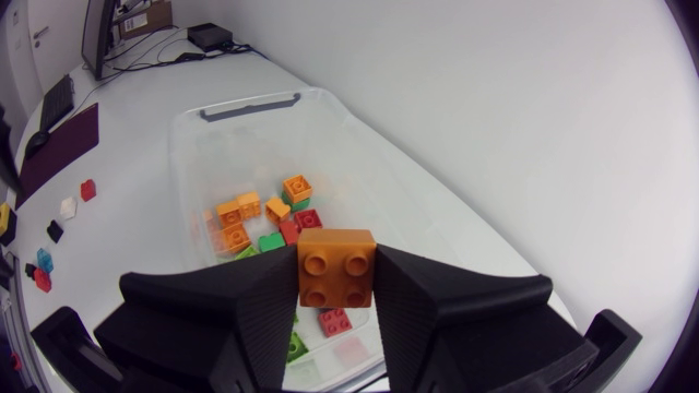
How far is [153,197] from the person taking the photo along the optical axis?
32.9 cm

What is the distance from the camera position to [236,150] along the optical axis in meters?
0.283

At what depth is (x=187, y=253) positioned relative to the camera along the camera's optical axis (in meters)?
0.135

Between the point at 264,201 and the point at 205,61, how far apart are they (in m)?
0.608

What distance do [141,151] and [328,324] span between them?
0.465 metres

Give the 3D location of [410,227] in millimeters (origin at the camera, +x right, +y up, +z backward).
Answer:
(60, -37, -203)

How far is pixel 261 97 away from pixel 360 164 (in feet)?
0.443

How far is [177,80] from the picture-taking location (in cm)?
56.1

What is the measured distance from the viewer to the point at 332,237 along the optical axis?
3.99 inches

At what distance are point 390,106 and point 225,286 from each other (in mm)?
524

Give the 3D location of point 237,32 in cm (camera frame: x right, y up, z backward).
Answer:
(-40.2, 59.8, -78.7)

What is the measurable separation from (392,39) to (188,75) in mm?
573

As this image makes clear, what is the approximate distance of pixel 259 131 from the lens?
28.6cm

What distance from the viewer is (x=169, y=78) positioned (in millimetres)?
565

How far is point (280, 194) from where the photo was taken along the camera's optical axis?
37.2 centimetres

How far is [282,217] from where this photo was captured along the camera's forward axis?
327 millimetres

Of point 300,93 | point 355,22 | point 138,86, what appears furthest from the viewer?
point 138,86

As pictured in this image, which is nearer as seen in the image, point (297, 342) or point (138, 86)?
point (297, 342)

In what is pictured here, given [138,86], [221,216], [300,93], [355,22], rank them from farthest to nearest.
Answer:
1. [138,86]
2. [355,22]
3. [221,216]
4. [300,93]

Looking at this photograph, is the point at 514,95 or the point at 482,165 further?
the point at 482,165

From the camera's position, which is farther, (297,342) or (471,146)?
(471,146)

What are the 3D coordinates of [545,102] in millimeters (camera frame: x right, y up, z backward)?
(333, 133, -283)

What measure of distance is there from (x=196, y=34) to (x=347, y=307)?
1.018m
